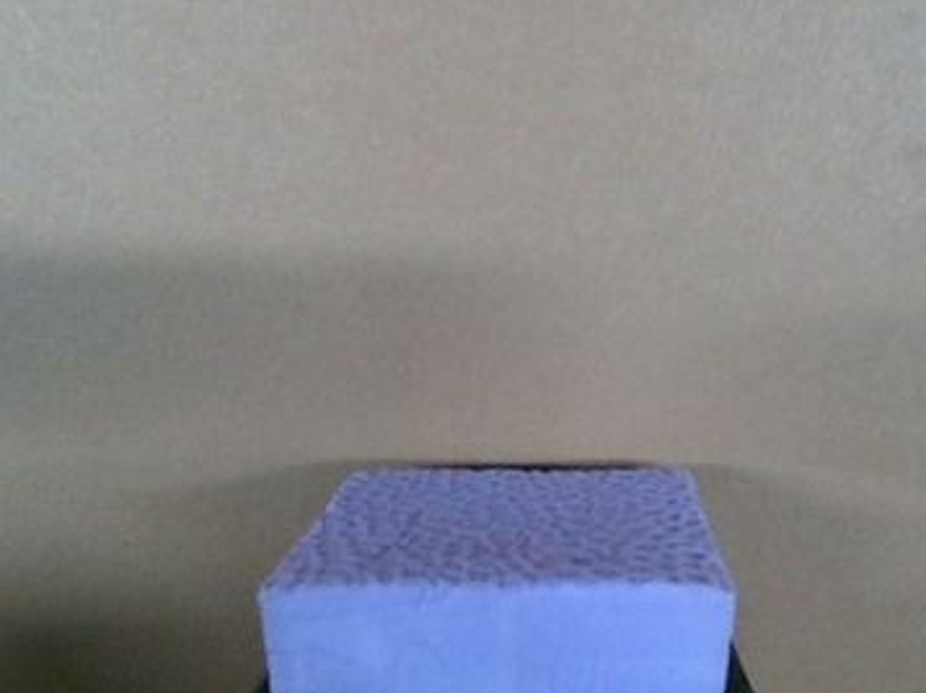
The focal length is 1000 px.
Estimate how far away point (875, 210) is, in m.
0.185
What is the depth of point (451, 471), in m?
0.172
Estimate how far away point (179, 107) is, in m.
0.184
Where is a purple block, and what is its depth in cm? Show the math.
Pixel: (497, 645)
Edge pixels: (272, 682), (722, 682)
Apparent span = 722 − 272 = 450 px
Actual span ≈ 5.6 cm
Distance = focal length × actual span ÷ apparent span = 1000 × 5.6 ÷ 450 = 12.4 cm
